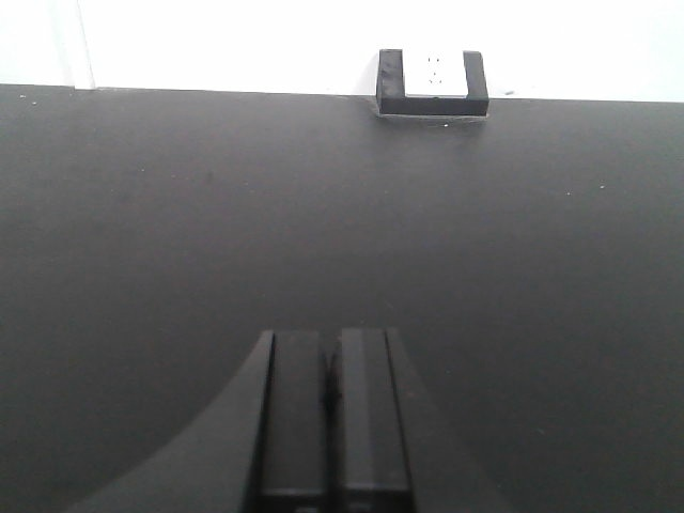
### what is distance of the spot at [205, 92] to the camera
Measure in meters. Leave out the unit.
0.794

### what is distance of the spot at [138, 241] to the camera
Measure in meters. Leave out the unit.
0.435

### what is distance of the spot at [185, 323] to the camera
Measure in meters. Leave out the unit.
0.349

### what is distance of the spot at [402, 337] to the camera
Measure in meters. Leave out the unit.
0.344

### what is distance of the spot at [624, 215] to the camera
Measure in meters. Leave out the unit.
0.497

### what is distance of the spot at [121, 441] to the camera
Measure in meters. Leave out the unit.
0.270

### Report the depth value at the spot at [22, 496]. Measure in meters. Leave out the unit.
0.243

